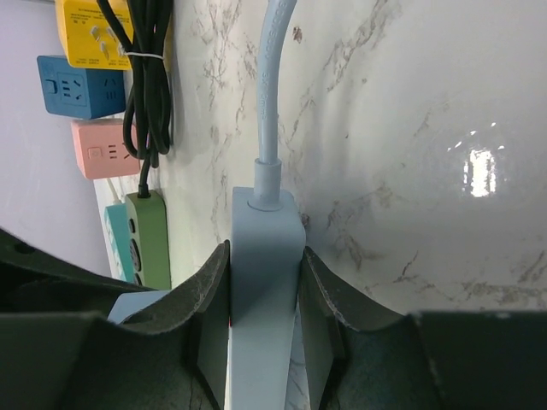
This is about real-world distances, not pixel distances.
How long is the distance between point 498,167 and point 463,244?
25 mm

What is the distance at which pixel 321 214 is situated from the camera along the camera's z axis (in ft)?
0.49

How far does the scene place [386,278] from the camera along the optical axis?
12.5 centimetres

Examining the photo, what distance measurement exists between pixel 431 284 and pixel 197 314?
79 millimetres

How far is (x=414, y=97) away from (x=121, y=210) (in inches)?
17.97

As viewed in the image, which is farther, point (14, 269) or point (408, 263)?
point (14, 269)

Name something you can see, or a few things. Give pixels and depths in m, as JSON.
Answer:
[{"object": "yellow adapter", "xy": [90, 35], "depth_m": 0.303}]

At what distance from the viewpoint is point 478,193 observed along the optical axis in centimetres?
9.4

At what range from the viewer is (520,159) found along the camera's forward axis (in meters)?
0.08

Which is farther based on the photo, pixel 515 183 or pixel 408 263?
pixel 408 263

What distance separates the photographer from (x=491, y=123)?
3.47 inches

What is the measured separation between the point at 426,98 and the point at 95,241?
2.866 ft

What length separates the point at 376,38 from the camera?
0.365ft

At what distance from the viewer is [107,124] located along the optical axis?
0.36 metres

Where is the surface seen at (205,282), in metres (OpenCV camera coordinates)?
(-0.020, 0.023, 0.099)

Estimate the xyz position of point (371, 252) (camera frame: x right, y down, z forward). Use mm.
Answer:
(39, 18, 129)

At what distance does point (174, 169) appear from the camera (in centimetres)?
29.6

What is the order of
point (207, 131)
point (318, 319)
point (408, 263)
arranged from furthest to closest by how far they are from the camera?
point (207, 131) → point (408, 263) → point (318, 319)
